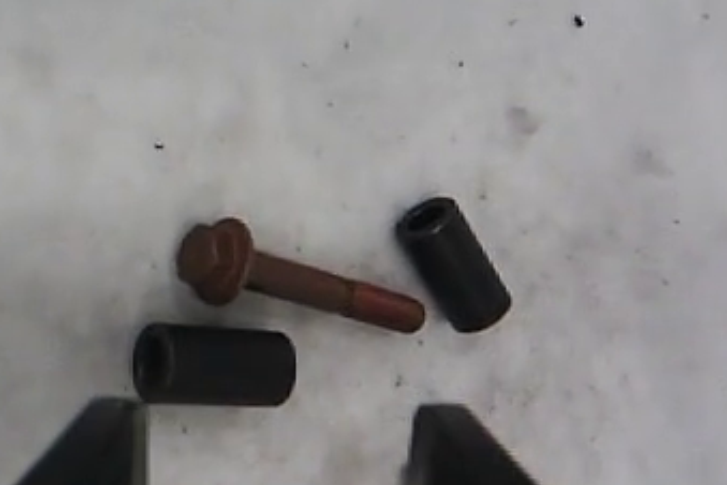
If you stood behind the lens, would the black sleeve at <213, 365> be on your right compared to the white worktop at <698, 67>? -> No
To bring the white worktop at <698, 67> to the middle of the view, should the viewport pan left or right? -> Right
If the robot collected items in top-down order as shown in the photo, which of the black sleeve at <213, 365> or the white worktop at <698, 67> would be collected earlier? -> The white worktop
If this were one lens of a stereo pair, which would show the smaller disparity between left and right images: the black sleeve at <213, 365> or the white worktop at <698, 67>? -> The white worktop
